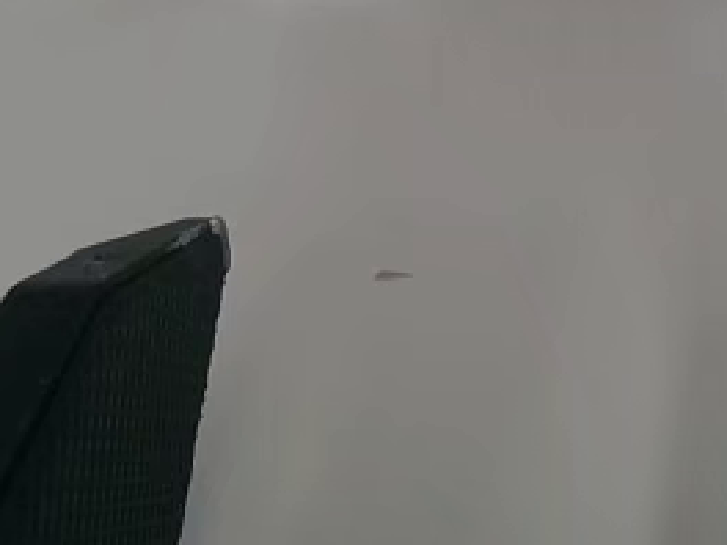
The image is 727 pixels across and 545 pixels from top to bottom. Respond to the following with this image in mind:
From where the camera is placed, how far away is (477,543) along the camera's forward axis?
170 millimetres

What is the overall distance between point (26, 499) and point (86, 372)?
0.034 feet

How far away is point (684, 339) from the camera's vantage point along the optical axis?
194 millimetres

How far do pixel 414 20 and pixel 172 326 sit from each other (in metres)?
0.181

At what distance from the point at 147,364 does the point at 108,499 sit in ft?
0.038

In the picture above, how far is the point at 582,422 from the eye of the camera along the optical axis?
0.183 m

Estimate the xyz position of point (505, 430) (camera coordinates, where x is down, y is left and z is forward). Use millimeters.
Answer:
(26, -24, 183)

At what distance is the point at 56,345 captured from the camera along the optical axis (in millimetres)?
74

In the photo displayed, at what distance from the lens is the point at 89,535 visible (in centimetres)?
7.4

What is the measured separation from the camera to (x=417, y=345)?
0.634ft

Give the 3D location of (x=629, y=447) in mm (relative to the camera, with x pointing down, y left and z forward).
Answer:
(29, -44, 180)

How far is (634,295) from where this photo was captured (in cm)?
20.1

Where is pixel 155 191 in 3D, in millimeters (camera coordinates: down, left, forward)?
(-16, 40, 218)

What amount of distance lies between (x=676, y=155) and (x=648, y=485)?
81 millimetres

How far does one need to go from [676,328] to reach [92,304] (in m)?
0.140

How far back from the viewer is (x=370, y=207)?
21.6 centimetres

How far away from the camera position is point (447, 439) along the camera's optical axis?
18.1 cm
